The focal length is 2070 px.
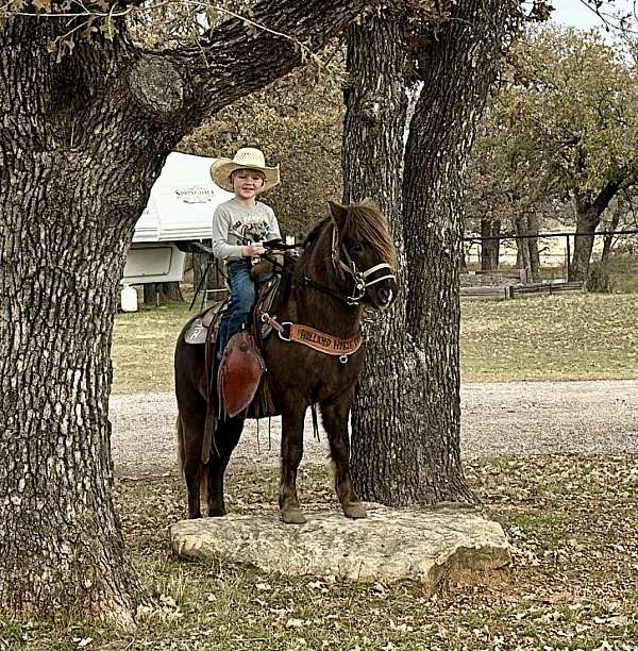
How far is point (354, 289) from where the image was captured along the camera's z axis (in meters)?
11.8

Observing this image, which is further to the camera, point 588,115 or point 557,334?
point 588,115

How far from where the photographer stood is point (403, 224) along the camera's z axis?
14.5m

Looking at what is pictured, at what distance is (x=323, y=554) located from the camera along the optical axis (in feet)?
38.9

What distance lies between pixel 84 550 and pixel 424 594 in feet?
7.58

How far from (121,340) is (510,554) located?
33.5m

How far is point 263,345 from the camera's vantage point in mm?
12601

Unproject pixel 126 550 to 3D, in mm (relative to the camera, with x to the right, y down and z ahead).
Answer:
(-982, 1145, 10537)

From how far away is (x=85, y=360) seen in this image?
32.4 ft

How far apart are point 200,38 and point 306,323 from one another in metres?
2.79

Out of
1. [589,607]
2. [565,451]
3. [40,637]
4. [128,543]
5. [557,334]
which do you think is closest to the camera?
[40,637]

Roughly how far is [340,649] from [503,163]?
54.3 meters

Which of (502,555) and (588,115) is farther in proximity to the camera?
(588,115)

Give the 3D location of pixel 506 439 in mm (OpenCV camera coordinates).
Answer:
(2049, 1248, 22601)

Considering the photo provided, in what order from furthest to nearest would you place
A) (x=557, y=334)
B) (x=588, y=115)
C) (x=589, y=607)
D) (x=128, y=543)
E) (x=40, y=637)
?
1. (x=588, y=115)
2. (x=557, y=334)
3. (x=128, y=543)
4. (x=589, y=607)
5. (x=40, y=637)

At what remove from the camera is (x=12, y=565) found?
32.0 feet

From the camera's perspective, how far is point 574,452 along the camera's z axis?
2090 cm

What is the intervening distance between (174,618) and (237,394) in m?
2.56

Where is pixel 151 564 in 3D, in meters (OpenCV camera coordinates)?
(-0.96, 1.36, 11.81)

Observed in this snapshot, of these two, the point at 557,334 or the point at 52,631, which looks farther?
the point at 557,334

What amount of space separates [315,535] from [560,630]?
6.72 feet

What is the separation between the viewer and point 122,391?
3119 centimetres

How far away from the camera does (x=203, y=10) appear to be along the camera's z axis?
29.0ft
